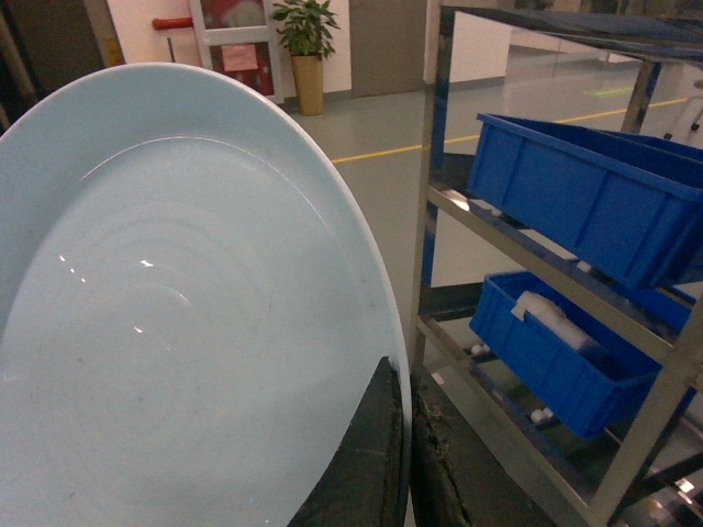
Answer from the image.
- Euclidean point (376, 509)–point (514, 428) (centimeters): 102.0
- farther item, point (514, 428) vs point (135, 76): point (514, 428)
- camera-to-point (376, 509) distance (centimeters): 6.1
